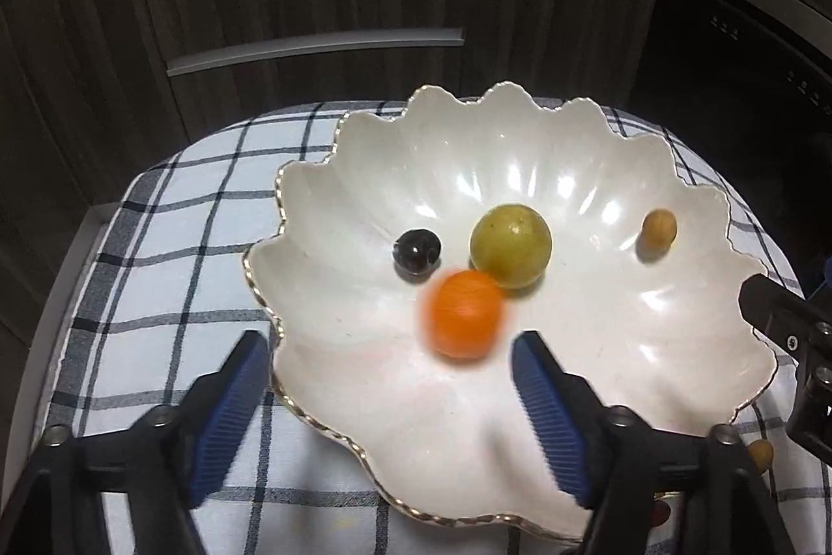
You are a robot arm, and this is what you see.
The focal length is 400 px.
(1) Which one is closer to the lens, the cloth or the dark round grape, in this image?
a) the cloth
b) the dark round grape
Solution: a)
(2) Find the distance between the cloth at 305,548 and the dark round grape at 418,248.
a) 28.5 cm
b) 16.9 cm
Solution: b)
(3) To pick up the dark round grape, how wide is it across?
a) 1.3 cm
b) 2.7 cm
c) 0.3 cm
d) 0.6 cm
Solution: b)
